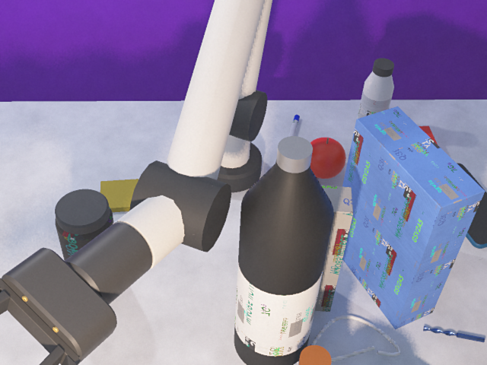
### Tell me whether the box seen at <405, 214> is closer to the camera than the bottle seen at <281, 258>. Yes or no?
no

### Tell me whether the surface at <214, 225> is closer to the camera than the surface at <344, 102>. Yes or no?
yes

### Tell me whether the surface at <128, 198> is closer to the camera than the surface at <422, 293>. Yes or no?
no

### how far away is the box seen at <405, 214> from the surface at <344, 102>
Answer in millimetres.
442 millimetres

